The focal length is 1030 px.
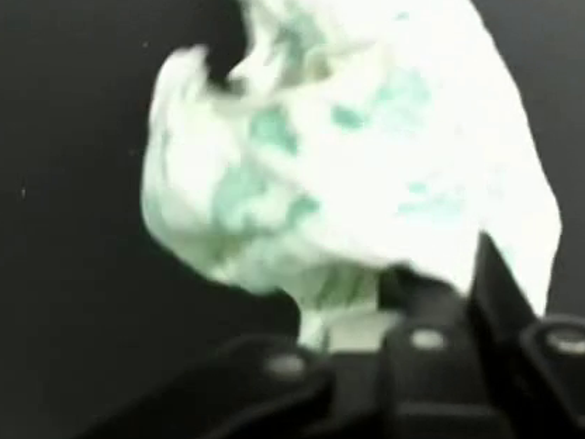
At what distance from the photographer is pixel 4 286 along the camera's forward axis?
31.2cm

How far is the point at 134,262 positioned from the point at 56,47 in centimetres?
6.8

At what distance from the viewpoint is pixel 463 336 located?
133mm

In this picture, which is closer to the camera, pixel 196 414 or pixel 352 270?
pixel 196 414

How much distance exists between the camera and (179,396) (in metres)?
0.115

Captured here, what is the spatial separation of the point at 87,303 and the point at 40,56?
7.6cm

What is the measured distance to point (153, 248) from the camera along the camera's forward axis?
0.311 meters

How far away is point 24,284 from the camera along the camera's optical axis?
12.28 inches

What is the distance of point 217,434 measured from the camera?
0.354 feet

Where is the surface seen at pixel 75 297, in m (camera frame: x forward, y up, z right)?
(0.314, -0.024, -0.067)

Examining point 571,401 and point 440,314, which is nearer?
point 571,401

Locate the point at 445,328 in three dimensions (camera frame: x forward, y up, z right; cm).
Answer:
(13.6, -1.4, 2.0)

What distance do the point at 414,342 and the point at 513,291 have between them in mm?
25

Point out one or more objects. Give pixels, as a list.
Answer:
- cloth [364, 94]

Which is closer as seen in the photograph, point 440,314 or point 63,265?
point 440,314

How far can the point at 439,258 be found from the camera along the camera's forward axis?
0.508ft

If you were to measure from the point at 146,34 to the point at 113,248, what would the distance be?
0.065m

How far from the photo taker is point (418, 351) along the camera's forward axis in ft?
0.417
